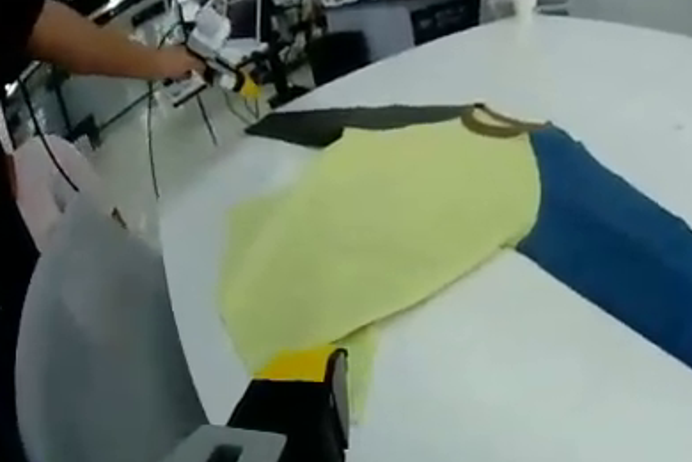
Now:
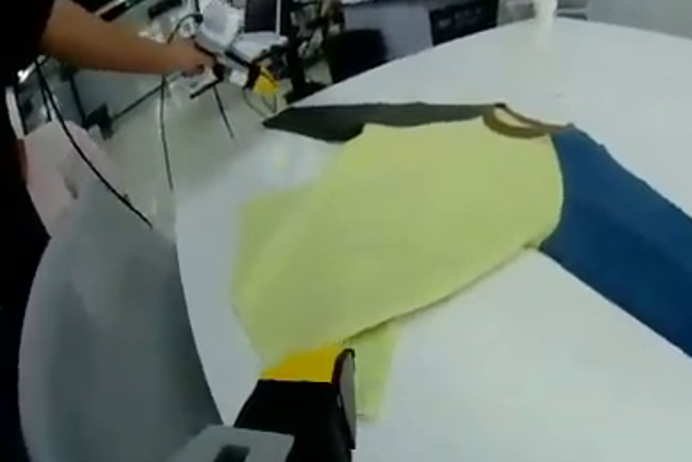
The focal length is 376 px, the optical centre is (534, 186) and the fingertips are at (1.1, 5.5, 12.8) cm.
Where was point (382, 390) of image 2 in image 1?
[365, 394]
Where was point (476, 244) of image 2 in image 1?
[454, 245]
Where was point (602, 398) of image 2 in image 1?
[582, 398]
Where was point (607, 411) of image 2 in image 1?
[587, 410]
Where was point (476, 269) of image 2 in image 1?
[455, 270]
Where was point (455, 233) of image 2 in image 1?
[433, 235]
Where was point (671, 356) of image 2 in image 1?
[650, 354]
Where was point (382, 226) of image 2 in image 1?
[361, 230]
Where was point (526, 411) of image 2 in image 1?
[507, 412]
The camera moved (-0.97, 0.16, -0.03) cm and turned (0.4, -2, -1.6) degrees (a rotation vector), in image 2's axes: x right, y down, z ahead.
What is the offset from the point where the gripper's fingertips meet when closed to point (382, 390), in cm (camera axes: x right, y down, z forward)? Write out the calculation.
In image 1: (365, 394)
Lens distortion: too large to triangulate
Estimated depth ~ 20.9 cm
Right of the camera ~ -10.1 cm
Down from the camera ~ 13.6 cm
From the fingertips = (right, down, depth) - fingertips = (-10.1, 13.6, 20.9) - (1.1, 5.5, 12.8) = (-11.2, 8.1, 8.1) cm
Between the fingers? no
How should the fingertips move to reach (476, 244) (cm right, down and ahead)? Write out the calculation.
In image 1: (454, 245)
Lens distortion: too large to triangulate
Estimated depth ~ 32.0 cm
Right of the camera = (x - centre x) * depth / focal length = (476 - 534) * 32.0 / 376 = -4.9 cm
Down from the camera = (y - centre y) * depth / focal length = (244 - 186) * 32.0 / 376 = 4.9 cm
From the fingertips = (right, down, depth) - fingertips = (-4.9, 4.9, 32.0) - (1.1, 5.5, 12.8) = (-6.0, -0.6, 19.2) cm
Between the fingers? no
